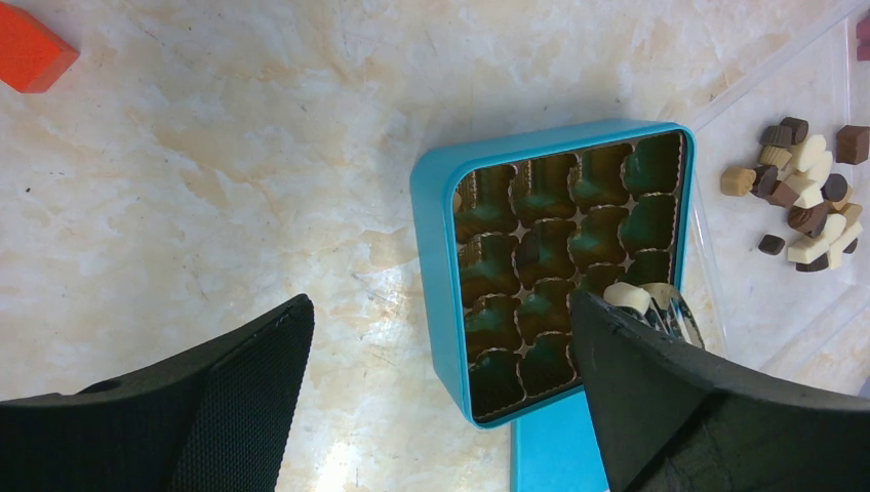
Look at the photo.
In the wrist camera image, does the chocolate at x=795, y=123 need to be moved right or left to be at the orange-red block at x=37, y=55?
left
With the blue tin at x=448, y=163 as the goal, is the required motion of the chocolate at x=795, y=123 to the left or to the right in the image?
left
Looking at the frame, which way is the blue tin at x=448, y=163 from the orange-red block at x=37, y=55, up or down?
down
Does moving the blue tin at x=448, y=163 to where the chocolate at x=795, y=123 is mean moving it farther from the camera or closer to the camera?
farther
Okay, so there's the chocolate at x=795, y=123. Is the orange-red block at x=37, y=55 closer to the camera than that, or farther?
closer
